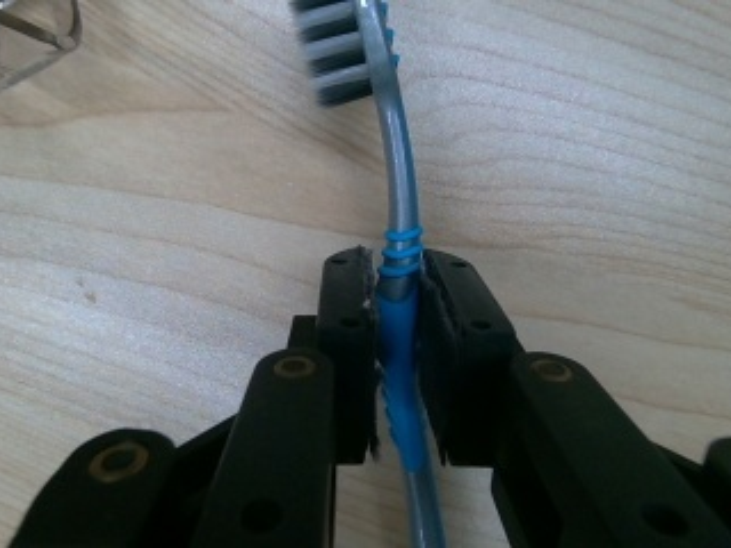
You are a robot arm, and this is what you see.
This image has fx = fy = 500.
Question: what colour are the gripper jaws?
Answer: Black

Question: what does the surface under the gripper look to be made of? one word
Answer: Wood

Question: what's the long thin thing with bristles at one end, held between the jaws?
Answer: It's a toothbrush.

Question: The toothbrush at pixel column 396, row 195 vs the spot at pixel column 225, row 355, which is nearer the lens?
Answer: The toothbrush at pixel column 396, row 195

